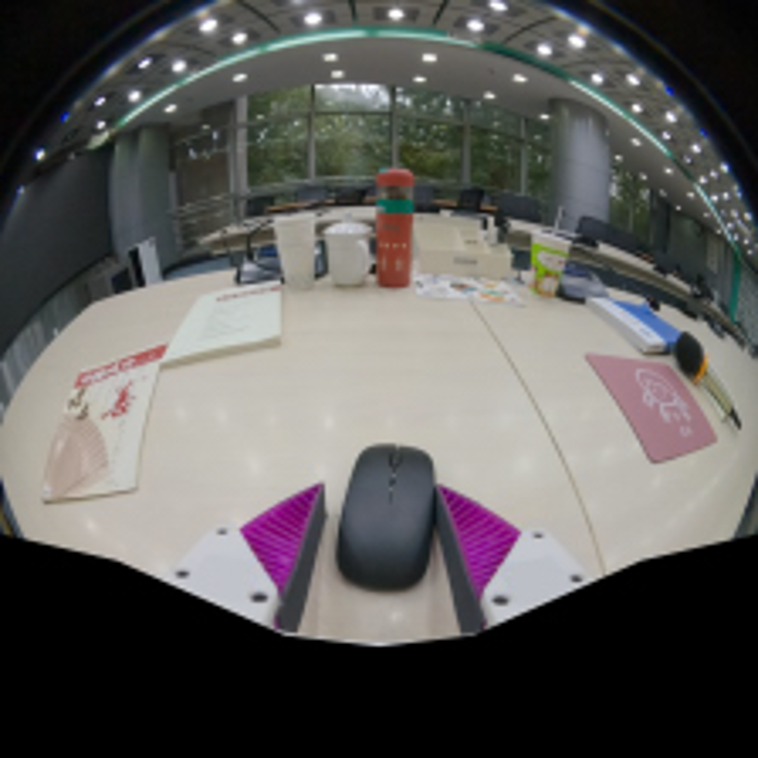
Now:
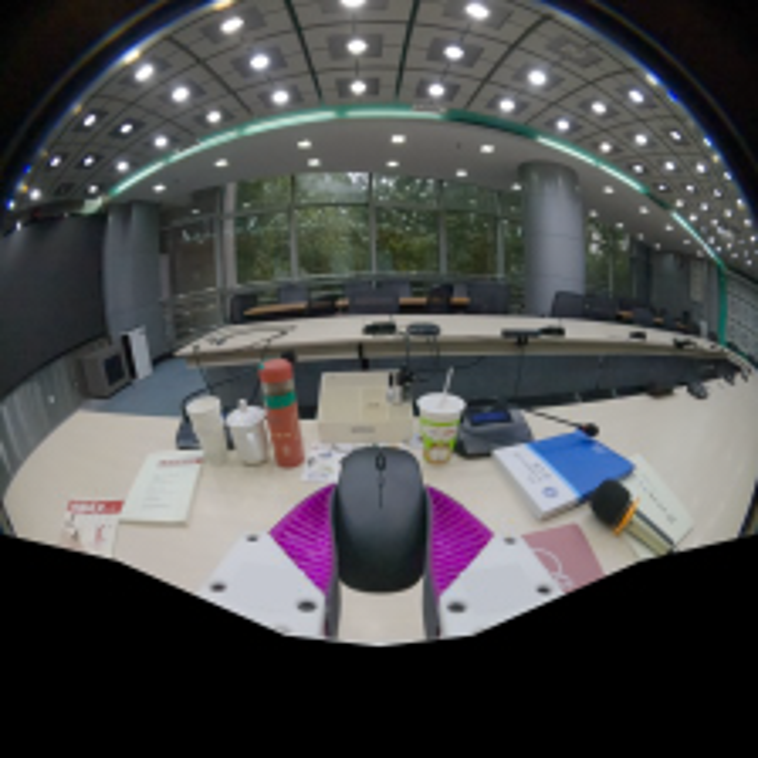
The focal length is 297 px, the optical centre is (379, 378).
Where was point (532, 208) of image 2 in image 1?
[562, 138]
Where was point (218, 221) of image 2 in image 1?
[231, 131]
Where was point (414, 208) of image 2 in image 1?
[436, 122]
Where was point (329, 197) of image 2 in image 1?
[348, 107]
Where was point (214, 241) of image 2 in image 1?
[227, 152]
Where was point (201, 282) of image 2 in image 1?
[208, 194]
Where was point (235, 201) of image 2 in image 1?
[247, 113]
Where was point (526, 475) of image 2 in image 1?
[622, 317]
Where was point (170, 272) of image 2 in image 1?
[180, 184]
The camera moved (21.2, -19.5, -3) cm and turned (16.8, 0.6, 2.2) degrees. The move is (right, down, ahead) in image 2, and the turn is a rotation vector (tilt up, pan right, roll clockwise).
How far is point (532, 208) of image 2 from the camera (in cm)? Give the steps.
In image 1: (562, 138)
Lens distortion: too large to triangulate
Depth by eye ~ 330.1 cm
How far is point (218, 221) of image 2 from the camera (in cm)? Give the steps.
In image 1: (231, 131)
Lens distortion: too large to triangulate
Depth by eye ~ 411.7 cm
